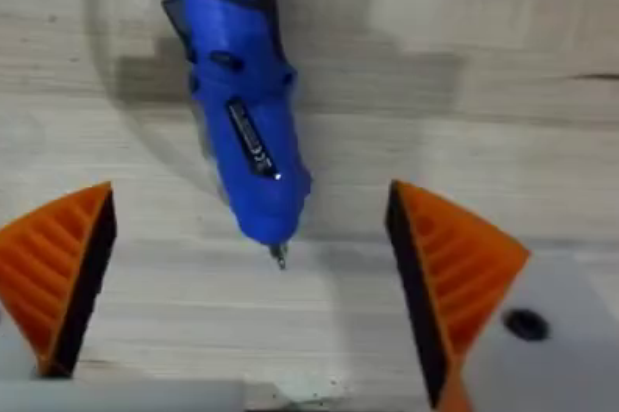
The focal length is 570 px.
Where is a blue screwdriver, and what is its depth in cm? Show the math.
Pixel: (220, 7)
Edges: (192, 90), (290, 66)
Size in the image = sqrt((290 - 192)**2 + (90 - 66)**2) = 101 px
True size ~ 5.2 cm
Depth = focal length * true size / size in the image = 570 * 5.2 / 101 = 29.3 cm
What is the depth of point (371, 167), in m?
0.353
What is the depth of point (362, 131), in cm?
34.2
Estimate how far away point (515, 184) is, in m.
0.363
